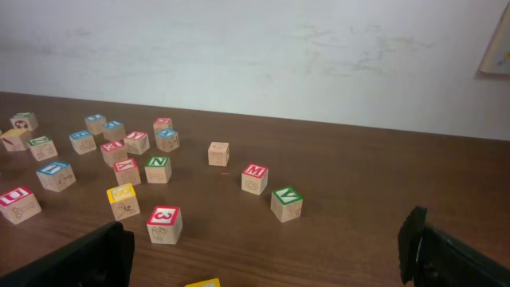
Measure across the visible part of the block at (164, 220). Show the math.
Physical span ≈ 4.1 cm
Edges: (164, 206), (164, 243)
Span in pixels = 243 − 206 = 37 px
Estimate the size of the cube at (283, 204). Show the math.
Physical span ≈ 4.2 cm
Edges: (272, 209), (301, 198)
Span in pixels = √((301 − 272)² + (209 − 198)²) = 31 px
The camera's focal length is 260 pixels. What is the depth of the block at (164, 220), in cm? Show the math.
Distance from the camera = focal length × physical span / span in pixels = 260 × 4.1 / 37 = 28.8 cm
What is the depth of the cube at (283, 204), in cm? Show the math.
Distance from the camera = focal length × physical span / span in pixels = 260 × 4.2 / 31 = 35.2 cm
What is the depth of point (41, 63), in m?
0.680
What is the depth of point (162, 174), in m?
0.388
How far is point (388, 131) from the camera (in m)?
0.583
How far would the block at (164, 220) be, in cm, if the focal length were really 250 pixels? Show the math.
Distance from the camera = focal length × physical span / span in pixels = 250 × 4.1 / 37 = 27.7 cm
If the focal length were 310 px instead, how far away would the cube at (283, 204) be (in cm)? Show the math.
Distance from the camera = focal length × physical span / span in pixels = 310 × 4.2 / 31 = 42.0 cm
